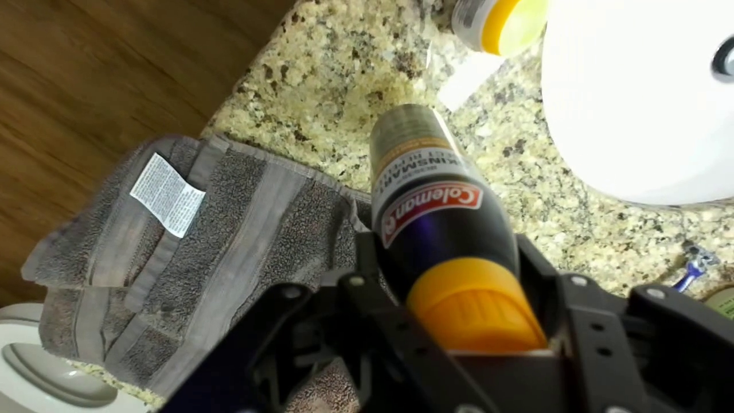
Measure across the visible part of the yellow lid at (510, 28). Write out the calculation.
Real size ~ 3.1 cm
Opposite edges: (483, 28), (543, 28)
Size in pixels = 543 - 483 = 60 px
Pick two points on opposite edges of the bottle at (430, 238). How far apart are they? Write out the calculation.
Real size ~ 4.6 cm
Opposite edges: (380, 254), (505, 216)
Size in pixels = sqrt((505 - 380)**2 + (254 - 216)**2) = 131 px
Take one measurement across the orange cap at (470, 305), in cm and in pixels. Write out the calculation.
Real size ~ 3.3 cm
Opposite edges: (407, 305), (528, 305)
Size in pixels = 528 - 407 = 121 px
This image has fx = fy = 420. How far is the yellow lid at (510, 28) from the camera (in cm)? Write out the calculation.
Depth = focal length * real size / size in pixels = 420 * 3.1 / 60 = 21.7 cm
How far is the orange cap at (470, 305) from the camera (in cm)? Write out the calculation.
Depth = focal length * real size / size in pixels = 420 * 3.3 / 121 = 11.5 cm
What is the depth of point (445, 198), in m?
0.15
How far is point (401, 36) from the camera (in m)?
0.31
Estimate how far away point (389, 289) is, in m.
0.15
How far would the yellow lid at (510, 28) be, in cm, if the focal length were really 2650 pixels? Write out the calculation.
Depth = focal length * real size / size in pixels = 2650 * 3.1 / 60 = 136.9 cm
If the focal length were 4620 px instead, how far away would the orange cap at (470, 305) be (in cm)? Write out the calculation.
Depth = focal length * real size / size in pixels = 4620 * 3.3 / 121 = 126.0 cm
